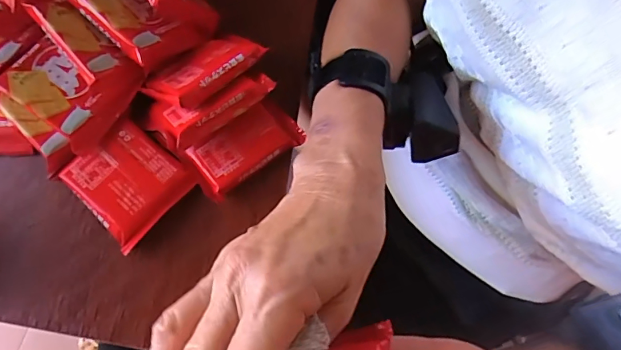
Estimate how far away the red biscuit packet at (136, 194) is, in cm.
34.6
